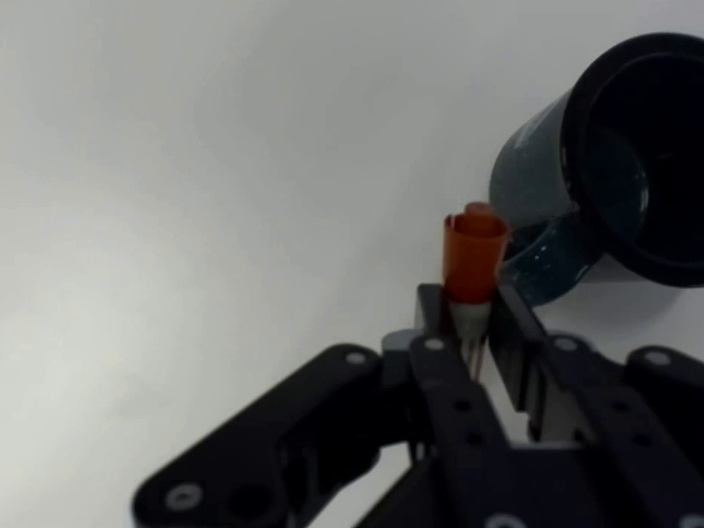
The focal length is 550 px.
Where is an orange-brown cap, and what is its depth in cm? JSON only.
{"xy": [476, 229], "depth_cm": 16.2}
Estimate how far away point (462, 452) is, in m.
0.085
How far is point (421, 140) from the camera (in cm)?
29.9
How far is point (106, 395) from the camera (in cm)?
26.7
